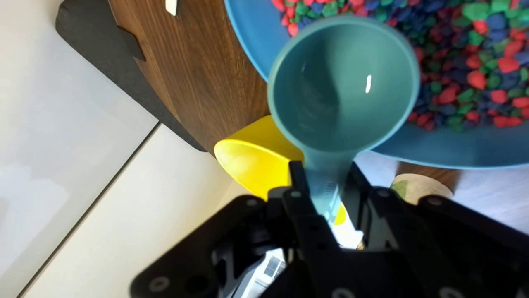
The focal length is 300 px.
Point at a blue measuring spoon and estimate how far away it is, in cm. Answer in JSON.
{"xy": [343, 82], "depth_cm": 14.6}
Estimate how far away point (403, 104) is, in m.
0.129
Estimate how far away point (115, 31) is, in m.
1.383
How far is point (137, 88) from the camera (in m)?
1.536
